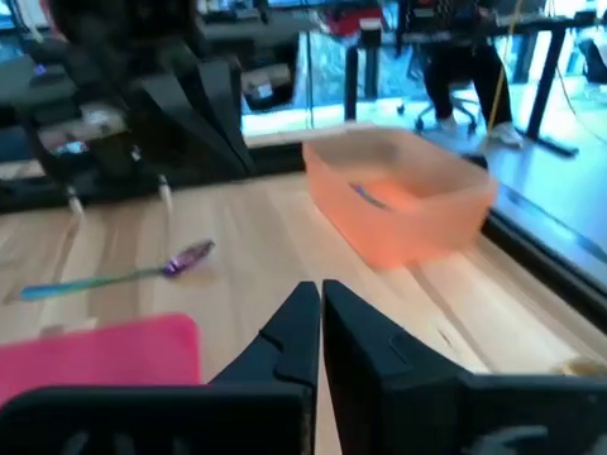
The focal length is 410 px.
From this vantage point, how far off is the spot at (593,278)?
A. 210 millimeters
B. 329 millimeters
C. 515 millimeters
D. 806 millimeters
B

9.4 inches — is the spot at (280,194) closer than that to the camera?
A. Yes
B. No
B

